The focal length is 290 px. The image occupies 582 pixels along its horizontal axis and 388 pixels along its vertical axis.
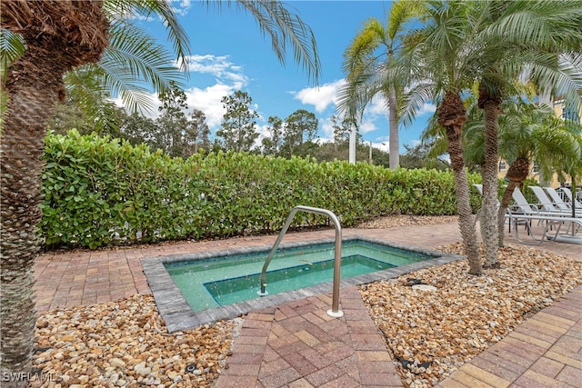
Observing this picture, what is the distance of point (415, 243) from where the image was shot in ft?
21.0

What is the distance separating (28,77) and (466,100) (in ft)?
30.7

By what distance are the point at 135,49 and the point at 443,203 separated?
448 inches

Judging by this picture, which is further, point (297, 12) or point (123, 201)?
point (123, 201)

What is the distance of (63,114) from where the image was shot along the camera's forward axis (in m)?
18.7

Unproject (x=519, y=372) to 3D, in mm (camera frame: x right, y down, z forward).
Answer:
(1607, 1252, 2012)

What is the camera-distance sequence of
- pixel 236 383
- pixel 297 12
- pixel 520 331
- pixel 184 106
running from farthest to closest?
pixel 184 106 > pixel 297 12 > pixel 520 331 > pixel 236 383

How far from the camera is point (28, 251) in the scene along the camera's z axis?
65.4 inches

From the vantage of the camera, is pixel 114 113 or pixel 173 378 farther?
pixel 114 113

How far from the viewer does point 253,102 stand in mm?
36250

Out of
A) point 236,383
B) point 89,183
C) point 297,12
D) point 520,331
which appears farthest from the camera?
point 89,183

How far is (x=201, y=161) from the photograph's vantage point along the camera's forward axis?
6.26m

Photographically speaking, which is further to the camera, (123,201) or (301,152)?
(301,152)

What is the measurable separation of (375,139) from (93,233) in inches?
1523

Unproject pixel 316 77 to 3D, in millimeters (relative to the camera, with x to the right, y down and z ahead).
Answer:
(321, -1441, 3545)

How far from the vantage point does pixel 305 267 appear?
5.07 meters

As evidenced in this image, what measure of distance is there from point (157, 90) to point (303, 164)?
3.85 m

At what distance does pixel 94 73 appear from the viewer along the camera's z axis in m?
4.88

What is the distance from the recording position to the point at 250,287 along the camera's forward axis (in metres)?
4.10

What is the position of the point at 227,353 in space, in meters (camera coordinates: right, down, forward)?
(-0.47, 1.18, 2.12)

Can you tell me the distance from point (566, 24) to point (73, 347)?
19.1 feet

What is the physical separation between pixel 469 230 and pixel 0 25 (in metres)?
5.04

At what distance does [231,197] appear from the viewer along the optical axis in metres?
6.55
